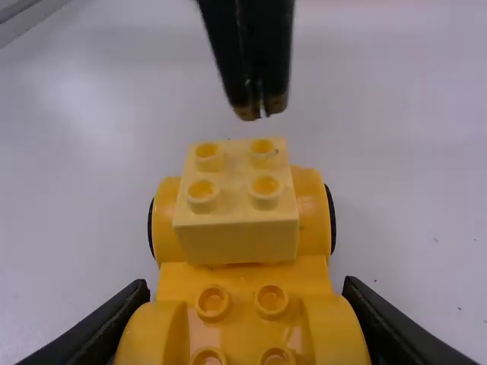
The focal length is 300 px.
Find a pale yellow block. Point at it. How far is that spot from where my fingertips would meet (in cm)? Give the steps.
Where the fingertips would meet: pixel (246, 295), depth ~ 9.5 cm
Pale yellow block: pixel (240, 236), depth ~ 8.2 cm
Forward = object depth - fingertip depth = 8.2 - 9.5 = -1.3 cm
Right of the fingertips ~ -0.2 cm
Down from the fingertips ~ -2.1 cm
Straight-line distance = sqrt(forward**2 + right**2 + down**2) = sqrt((-1.3)**2 + (-0.2)**2 + (-2.1)**2) = 2.5 cm
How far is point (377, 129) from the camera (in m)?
0.164
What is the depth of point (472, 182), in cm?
13.3
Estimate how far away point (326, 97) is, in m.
0.189
